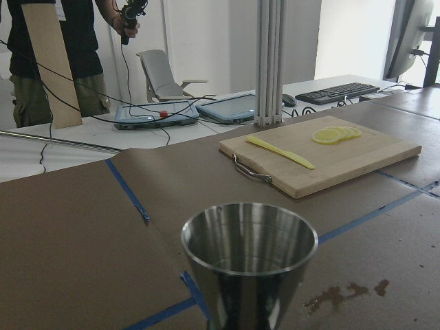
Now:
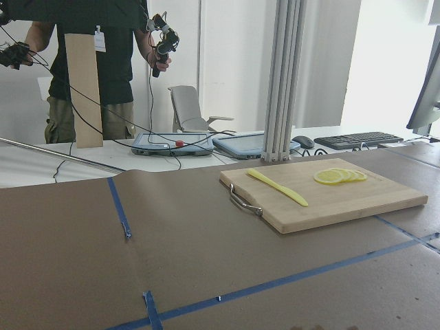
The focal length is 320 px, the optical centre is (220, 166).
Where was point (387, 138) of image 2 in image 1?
[364, 88]
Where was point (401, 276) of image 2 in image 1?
[414, 226]
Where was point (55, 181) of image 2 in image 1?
[43, 167]
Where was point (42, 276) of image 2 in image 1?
[72, 271]
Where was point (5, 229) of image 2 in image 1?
[16, 227]
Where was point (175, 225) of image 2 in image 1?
[190, 201]
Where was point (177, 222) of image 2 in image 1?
[190, 199]
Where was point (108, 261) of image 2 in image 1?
[135, 247]
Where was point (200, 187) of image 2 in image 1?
[202, 159]
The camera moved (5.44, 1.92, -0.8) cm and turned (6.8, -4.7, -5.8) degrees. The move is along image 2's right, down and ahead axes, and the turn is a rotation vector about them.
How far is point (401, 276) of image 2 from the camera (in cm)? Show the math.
In image 1: (414, 226)
Lens distortion: small
Without the rotation = (414, 226) rotated by (-6.8, 4.7, 5.8) degrees = (450, 294)
Disparity in x = 450 − 401 = 49 px
Pixels from centre = 450 − 220 = 230 px
Depth = (focal length × move right − pixels from centre × move ahead) / disparity = (320 × 5.44 − 230 × (-0.8)) / 49 = (1740.8 − (-184)) / 49 = 1924.8 / 49 = 39.3 cm
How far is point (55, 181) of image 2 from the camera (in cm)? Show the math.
In image 1: (43, 167)
Lens distortion: small
Without the rotation = (43, 167) rotated by (-6.8, 4.7, 5.8) degrees = (74, 188)
Disparity in x = 74 − 55 = 19 px
Pixels from centre = 74 − 220 = -146 px
Depth = (focal length × move right − pixels from centre × move ahead) / disparity = (320 × 5.44 − (-146) × (-0.8)) / 19 = (1740.8 − 116.8) / 19 = 1624 / 19 = 85.5 cm
